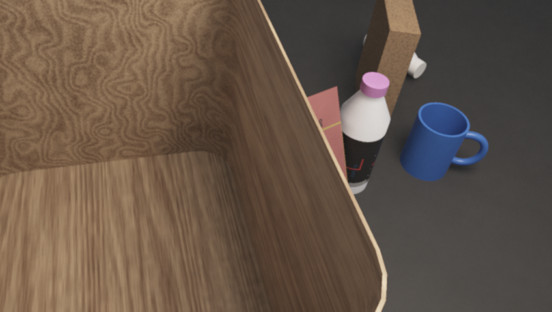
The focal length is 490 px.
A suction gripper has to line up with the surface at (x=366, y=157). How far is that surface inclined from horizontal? 90°
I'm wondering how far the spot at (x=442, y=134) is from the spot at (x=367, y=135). 0.116 metres
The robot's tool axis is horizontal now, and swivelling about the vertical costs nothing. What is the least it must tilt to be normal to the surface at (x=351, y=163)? 0°
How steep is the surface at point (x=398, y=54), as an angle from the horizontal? 90°
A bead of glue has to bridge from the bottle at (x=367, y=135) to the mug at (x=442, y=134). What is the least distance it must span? 0.059 metres
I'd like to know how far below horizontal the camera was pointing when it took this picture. 46°
